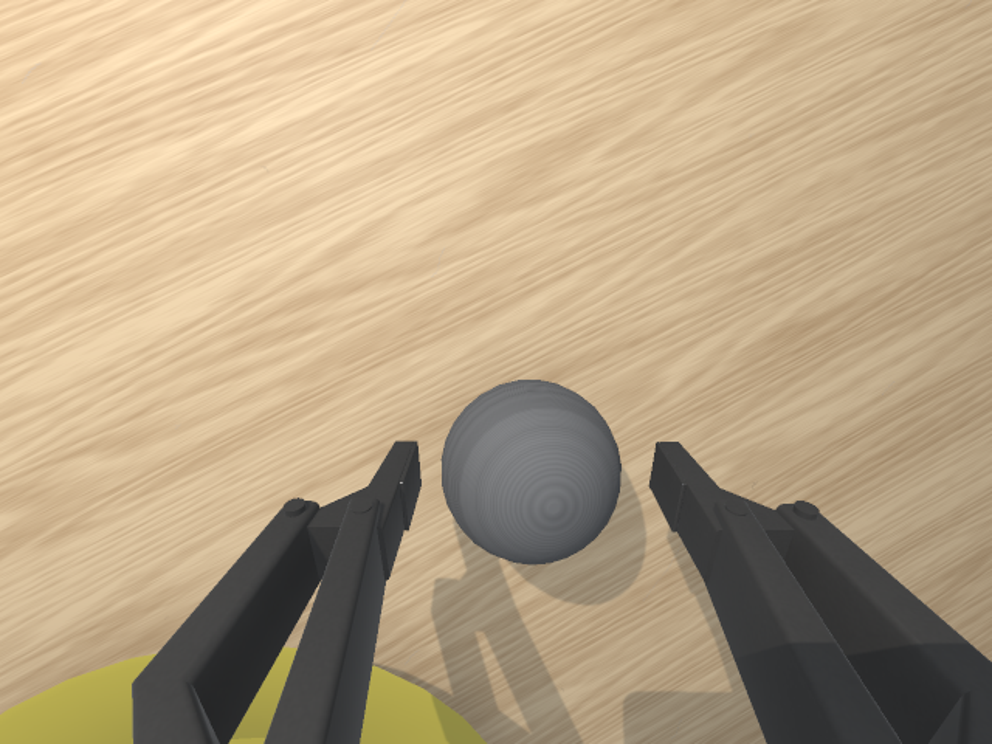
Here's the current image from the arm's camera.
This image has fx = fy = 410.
The distance from the fingertips to the ball at (530, 471) is 1.9 cm.
The Euclidean distance from the gripper fingertips to point (324, 481) is 8.2 cm.
From the hand's current position, point (654, 504) is to the right.
The depth of point (654, 504) is 17.4 cm.
